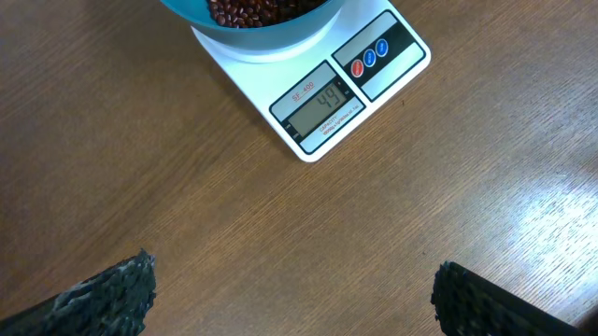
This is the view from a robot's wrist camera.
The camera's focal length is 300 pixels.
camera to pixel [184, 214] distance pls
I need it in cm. around 28.1 centimeters
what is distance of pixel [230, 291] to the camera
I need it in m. around 0.271 meters
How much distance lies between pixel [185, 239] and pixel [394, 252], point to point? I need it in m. around 0.190 meters
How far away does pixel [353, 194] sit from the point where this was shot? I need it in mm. around 276 millimeters
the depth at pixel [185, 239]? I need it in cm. around 27.8 centimeters
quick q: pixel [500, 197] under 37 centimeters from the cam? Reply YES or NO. YES
